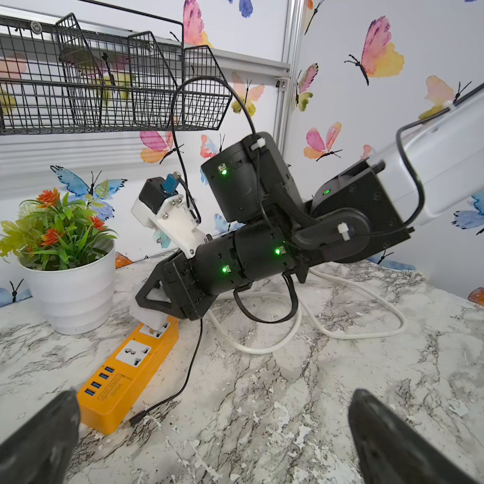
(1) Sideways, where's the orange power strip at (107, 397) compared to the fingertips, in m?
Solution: left by 0.110 m
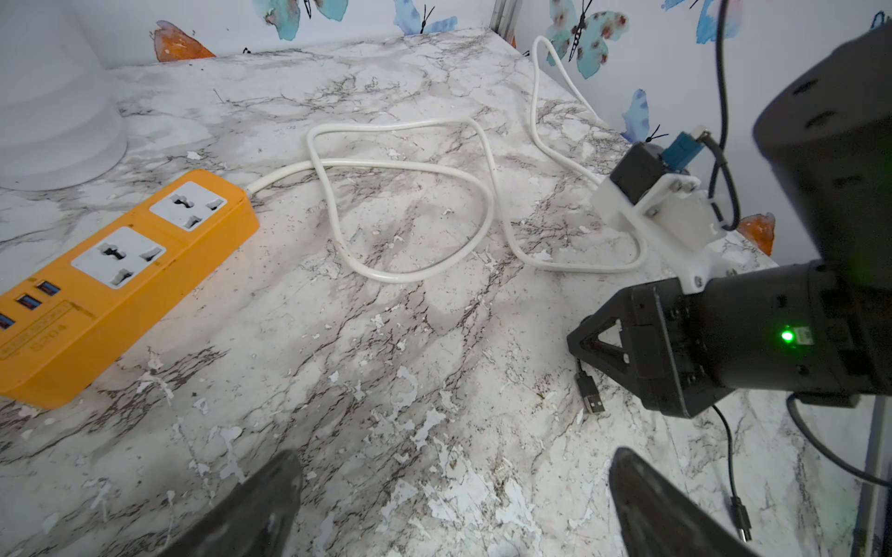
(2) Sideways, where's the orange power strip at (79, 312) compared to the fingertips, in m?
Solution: left by 0.205 m
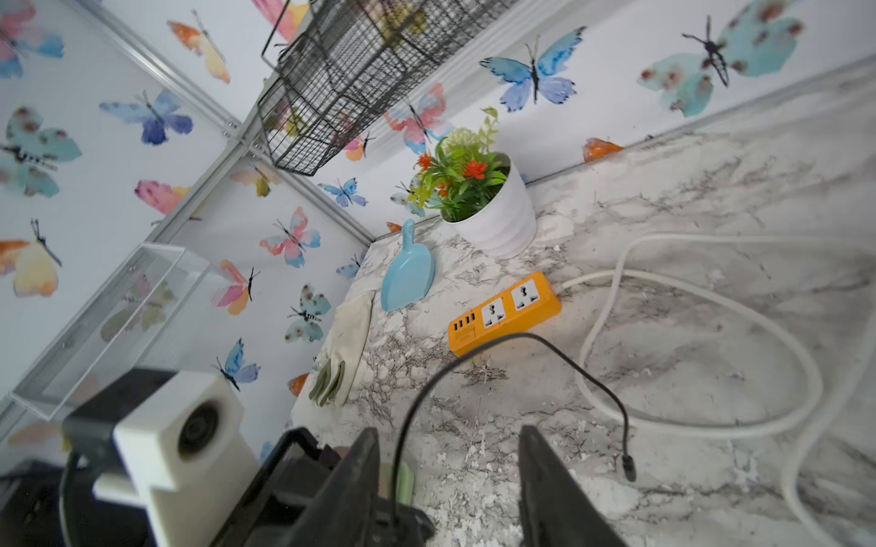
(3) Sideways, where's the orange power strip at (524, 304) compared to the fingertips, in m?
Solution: right by 0.104 m
